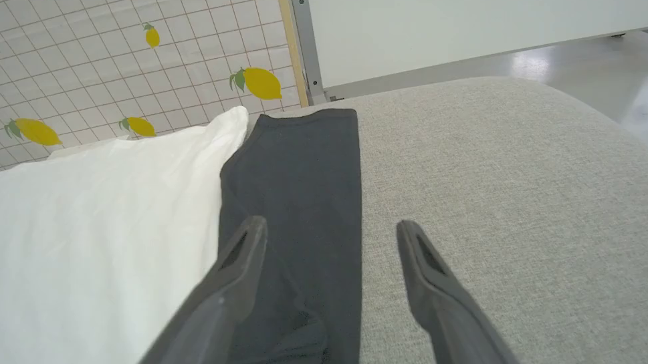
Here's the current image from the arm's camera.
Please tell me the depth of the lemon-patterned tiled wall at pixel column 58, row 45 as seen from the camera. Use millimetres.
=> 712 mm
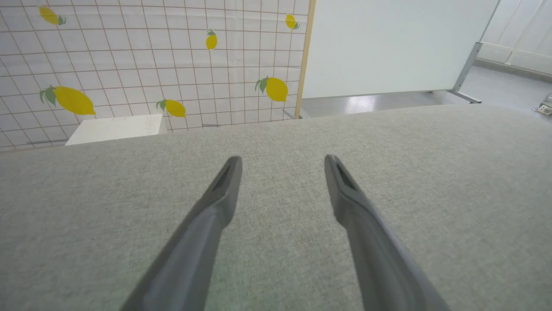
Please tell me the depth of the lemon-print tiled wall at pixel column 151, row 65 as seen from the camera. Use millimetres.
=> 584 mm
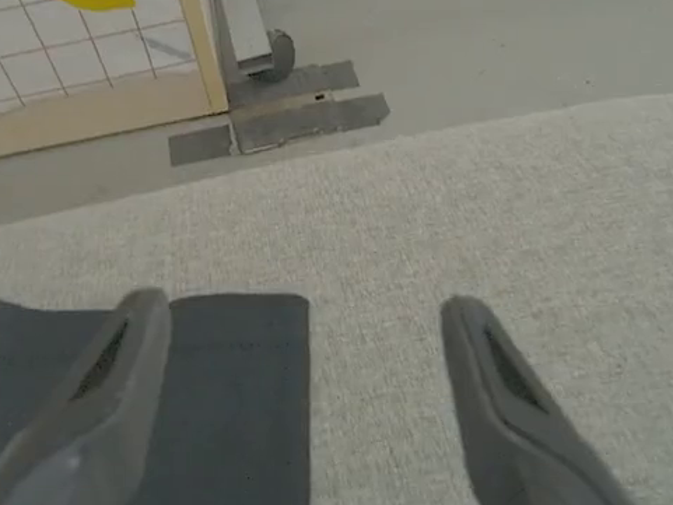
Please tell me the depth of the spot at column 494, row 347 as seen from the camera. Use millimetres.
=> 98 mm
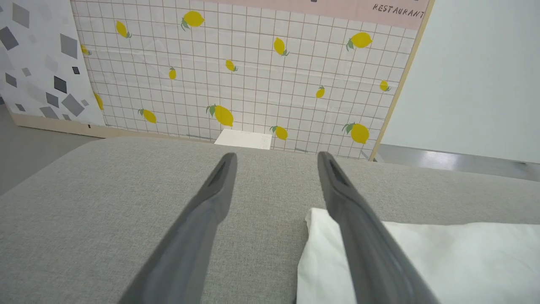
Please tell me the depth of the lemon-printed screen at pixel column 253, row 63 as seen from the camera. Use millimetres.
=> 790 mm
